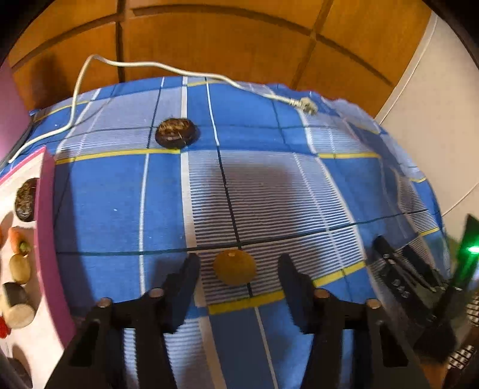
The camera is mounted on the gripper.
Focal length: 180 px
* **closest to lens, the blue checked cloth @ <271, 179> or the small yellow fruit @ <233, 266>:** the small yellow fruit
* **the small yellow fruit @ <233, 266> span across:** 3 cm
